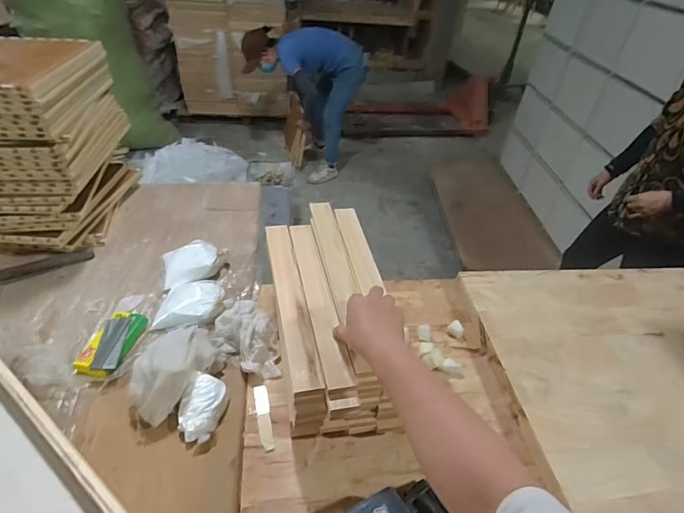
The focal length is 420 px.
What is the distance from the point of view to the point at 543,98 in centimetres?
223.6

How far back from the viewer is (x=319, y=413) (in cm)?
55.5

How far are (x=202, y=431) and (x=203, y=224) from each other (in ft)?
1.810

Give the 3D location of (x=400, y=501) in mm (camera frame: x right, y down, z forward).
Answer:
(72, 299, 515)

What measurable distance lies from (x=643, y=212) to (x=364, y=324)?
111.3 centimetres

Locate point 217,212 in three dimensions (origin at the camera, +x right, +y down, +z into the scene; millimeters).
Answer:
(-316, -113, 1075)

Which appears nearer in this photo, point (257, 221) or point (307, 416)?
point (307, 416)

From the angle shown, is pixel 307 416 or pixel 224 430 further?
pixel 224 430

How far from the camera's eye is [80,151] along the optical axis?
0.832 m

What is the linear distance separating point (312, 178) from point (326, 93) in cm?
55.9

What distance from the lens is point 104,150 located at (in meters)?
0.929

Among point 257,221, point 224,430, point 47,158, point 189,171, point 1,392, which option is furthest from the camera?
point 189,171

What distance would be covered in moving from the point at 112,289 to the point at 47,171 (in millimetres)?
249

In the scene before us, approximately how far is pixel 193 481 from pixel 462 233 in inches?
71.10

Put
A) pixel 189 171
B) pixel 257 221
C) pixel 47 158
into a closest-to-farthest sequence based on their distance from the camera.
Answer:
pixel 47 158, pixel 257 221, pixel 189 171

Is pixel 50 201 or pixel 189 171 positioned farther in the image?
pixel 189 171

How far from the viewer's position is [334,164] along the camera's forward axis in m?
2.781

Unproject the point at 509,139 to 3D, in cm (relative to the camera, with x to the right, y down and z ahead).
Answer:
(102.6, -72.0, 259.9)

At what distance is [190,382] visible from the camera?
661mm

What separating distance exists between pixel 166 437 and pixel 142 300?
30.4 cm

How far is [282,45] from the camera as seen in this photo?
233.6 centimetres

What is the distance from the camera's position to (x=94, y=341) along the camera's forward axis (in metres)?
0.722

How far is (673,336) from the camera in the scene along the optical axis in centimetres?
80.1
